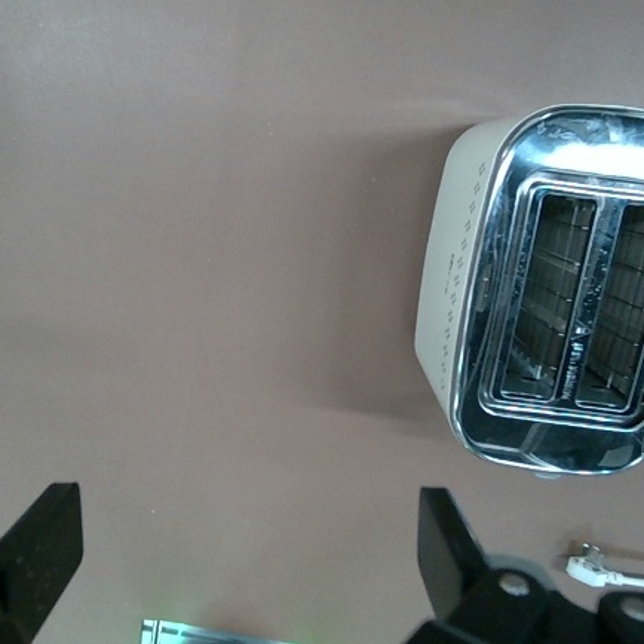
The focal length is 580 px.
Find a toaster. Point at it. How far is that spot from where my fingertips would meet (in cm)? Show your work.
Where the fingertips would meet: at (255, 499), depth: about 16.4 cm
Toaster: at (577, 224), depth: about 37.7 cm
Ahead = object depth - fingertip depth = 37.7 - 16.4 = 21.3 cm
Right of the fingertips: about 19.9 cm
Down from the fingertips: about -10.3 cm
Total distance = sqrt(ahead^2 + right^2 + down^2) = sqrt(21.3^2 + 19.9^2 + (-10.3)^2) = 30.9 cm
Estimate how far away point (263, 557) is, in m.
0.635
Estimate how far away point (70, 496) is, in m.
0.143
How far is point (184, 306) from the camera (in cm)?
57.7
